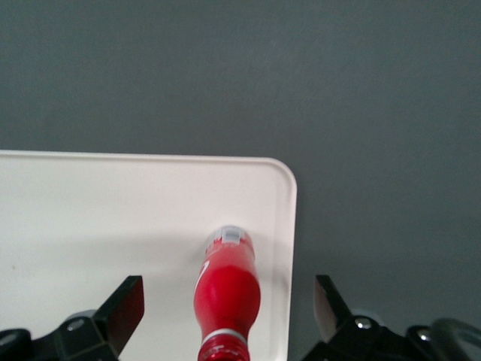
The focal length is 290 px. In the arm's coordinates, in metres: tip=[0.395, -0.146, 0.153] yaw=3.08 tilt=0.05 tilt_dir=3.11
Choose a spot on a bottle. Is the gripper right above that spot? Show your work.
Bottle: pixel (228, 291)
Going straight down, the gripper lands at: (228, 214)
Gap right in the picture ≈ 0.000 m
Gap up in the picture ≈ -0.017 m
Picture right, in the arm's axes = (cos(yaw), sin(yaw)) = (cos(3.08), sin(3.08)) = (-0.998, 0.062)
Picture up, in the arm's axes = (-sin(yaw), cos(yaw)) = (-0.062, -0.998)
Move = gap right * picture right + gap up * picture up = 0.000 * (-0.998, 0.062) + (-0.017) * (-0.062, -0.998) = (0.001, 0.017) m
Target = tip + move = (0.395, -0.146) + (0.001, 0.017) = (0.396, -0.129) m
Length of the move = sqrt(0.001^2 + 0.017^2) = 0.017 m
Lined up (within 0.02 m)? 0.017 < 0.02, so yes
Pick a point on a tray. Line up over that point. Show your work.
Tray: pixel (89, 221)
Going straight down, the gripper lands at: (228, 214)
Gap right in the picture ≈ -0.144 m
Gap up in the picture ≈ -0.004 m
Picture right, in the arm's axes = (cos(yaw), sin(yaw)) = (cos(3.08), sin(3.08)) = (-0.998, 0.062)
Picture up, in the arm's axes = (-sin(yaw), cos(yaw)) = (-0.062, -0.998)
Move = gap right * picture right + gap up * picture up = -0.144 * (-0.998, 0.062) + (-0.004) * (-0.062, -0.998) = (0.144, -0.005) m
Target = tip + move = (0.395, -0.146) + (0.144, -0.005) = (0.539, -0.151) m
Length of the move = sqrt(0.144^2 + (-0.005)^2) = 0.144 m
Lined up already (within 0.02 m)? 0.144 >= 0.02, so no
